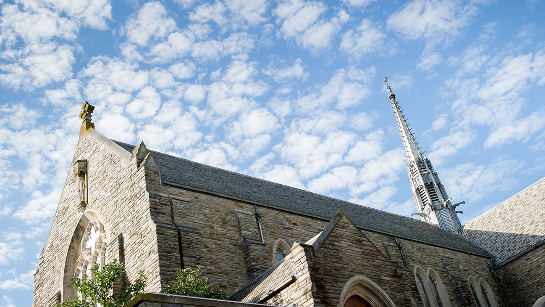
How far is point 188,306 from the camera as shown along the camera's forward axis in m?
8.76

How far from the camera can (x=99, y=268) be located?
18654 mm

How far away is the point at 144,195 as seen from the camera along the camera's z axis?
57.9ft

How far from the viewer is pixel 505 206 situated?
3490 cm

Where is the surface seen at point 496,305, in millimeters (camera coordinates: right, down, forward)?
(11300, 7697, 27863)

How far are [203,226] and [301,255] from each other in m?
6.20

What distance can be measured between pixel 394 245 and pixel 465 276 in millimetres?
5082

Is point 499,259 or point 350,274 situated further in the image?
point 499,259

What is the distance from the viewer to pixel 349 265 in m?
13.7

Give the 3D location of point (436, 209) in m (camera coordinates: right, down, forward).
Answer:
(12.84, 4.38, 43.19)

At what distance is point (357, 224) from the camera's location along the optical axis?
25159mm

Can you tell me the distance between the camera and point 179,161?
23648 millimetres

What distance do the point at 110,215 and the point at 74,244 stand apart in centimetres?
257

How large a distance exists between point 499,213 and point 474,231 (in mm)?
1883

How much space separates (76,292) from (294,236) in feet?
26.8

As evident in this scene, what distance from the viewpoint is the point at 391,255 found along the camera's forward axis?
78.8ft

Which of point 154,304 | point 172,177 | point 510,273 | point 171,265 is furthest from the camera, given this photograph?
point 510,273

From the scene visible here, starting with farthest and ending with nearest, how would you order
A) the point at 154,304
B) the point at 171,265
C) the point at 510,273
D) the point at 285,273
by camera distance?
the point at 510,273 > the point at 171,265 > the point at 285,273 > the point at 154,304

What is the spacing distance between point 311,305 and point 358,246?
9.48 feet

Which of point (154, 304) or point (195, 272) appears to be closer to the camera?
point (154, 304)

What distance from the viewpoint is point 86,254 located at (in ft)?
67.2

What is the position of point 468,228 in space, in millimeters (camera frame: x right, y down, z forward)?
(12957, 4924, 36439)

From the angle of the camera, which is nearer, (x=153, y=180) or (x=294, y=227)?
(x=153, y=180)
